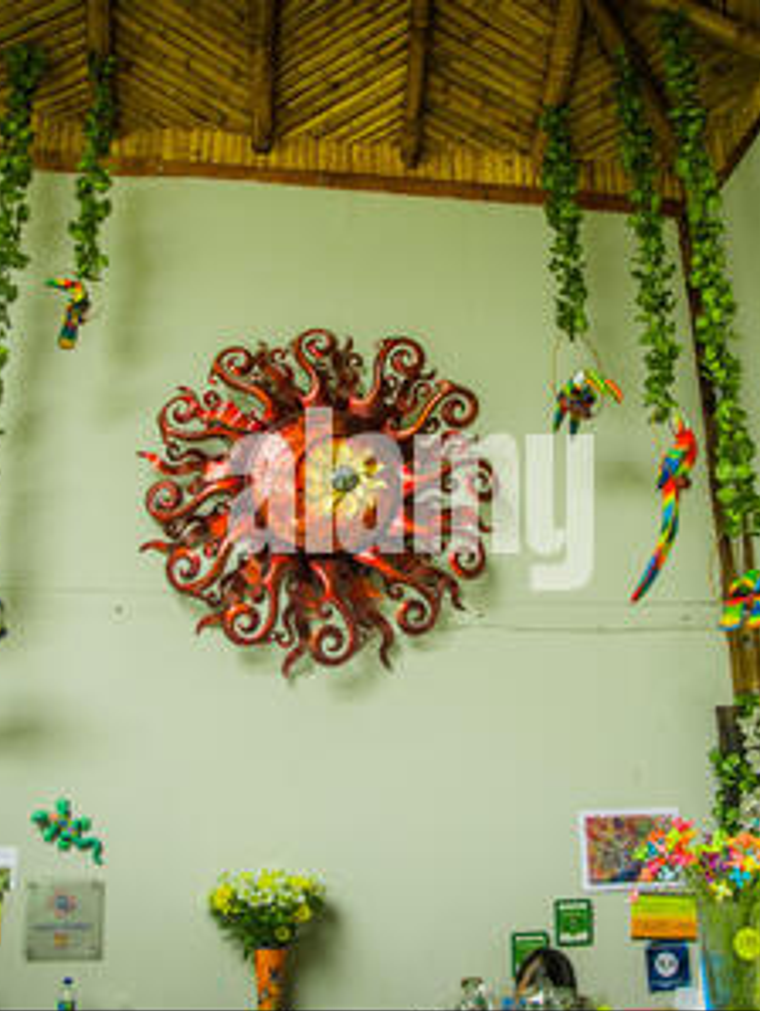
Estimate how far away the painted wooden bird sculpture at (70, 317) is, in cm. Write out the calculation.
Edge pixels: (60, 277), (72, 349)
Real span ≈ 30.2 cm
Span in pixels = sqrt((72 - 60)^2 + (349 - 277)^2) = 73 px
Focal length ≈ 1030 px
Depth = focal length * real span / span in pixels = 1030 * 30.2 / 73 = 426.1 cm
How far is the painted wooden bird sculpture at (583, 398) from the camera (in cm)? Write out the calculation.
Edge pixels: (553, 428), (616, 383)
Real span ≈ 32.1 cm
Span in pixels = sqrt((616 - 553)^2 + (428 - 383)^2) = 77 px
Depth = focal length * real span / span in pixels = 1030 * 32.1 / 77 = 429.4 cm
